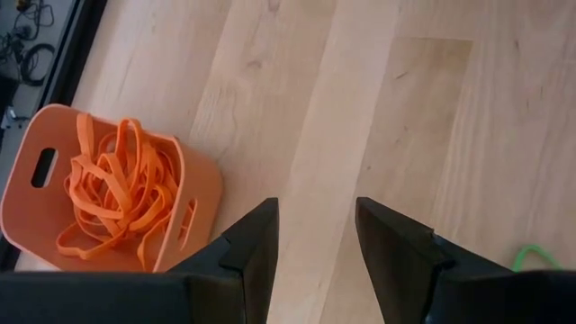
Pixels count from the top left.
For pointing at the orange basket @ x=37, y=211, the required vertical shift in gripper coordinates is down.
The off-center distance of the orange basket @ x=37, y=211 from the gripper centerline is 21cm to the left.
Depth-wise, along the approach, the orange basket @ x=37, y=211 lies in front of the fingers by 10cm.
